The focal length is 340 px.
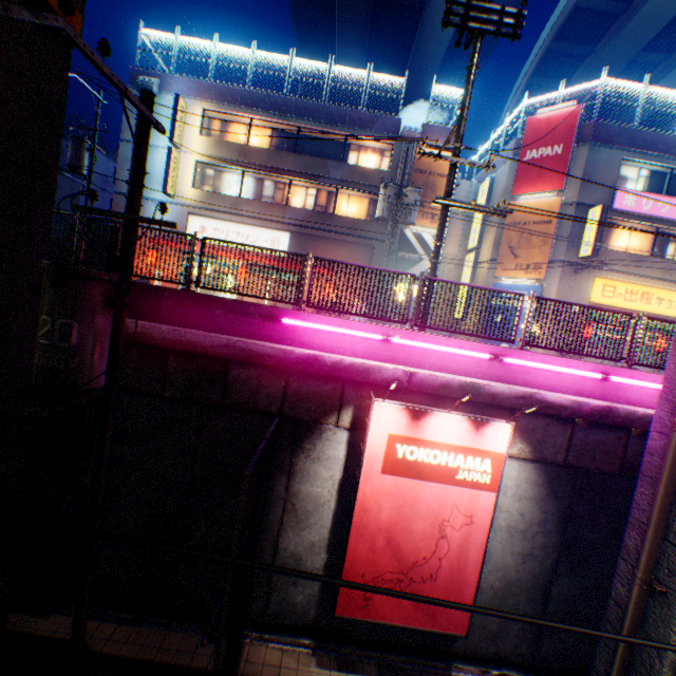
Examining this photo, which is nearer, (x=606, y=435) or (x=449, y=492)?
(x=449, y=492)

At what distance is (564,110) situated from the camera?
58.3 ft

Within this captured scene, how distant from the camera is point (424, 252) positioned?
19938mm

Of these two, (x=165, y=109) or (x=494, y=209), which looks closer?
(x=494, y=209)

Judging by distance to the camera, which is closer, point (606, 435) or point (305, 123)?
point (606, 435)

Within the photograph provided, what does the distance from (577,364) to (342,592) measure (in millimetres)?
6735

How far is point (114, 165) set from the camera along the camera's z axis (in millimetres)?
32938

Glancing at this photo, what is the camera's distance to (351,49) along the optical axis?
98.3 feet

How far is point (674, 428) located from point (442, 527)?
13.6ft

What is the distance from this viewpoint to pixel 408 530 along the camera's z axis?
6.52 m

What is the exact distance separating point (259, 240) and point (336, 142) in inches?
302

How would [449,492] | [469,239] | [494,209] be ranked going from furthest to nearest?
1. [469,239]
2. [494,209]
3. [449,492]

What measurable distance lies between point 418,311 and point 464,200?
1932cm

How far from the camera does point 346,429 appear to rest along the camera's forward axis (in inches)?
278

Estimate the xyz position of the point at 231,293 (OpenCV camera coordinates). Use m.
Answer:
(-2.40, -1.01, 7.64)

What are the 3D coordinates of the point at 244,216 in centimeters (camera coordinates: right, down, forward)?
(-551, -719, 1992)

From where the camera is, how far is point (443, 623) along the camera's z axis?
6664mm

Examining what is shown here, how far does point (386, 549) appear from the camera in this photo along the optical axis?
654 cm

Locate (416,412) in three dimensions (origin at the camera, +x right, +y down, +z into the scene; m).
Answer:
(1.48, 1.40, 6.34)

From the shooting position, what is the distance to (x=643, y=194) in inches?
677

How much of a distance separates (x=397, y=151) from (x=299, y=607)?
2123 centimetres

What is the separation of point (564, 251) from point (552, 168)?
4571 millimetres

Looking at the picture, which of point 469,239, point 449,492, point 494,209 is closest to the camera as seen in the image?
point 449,492
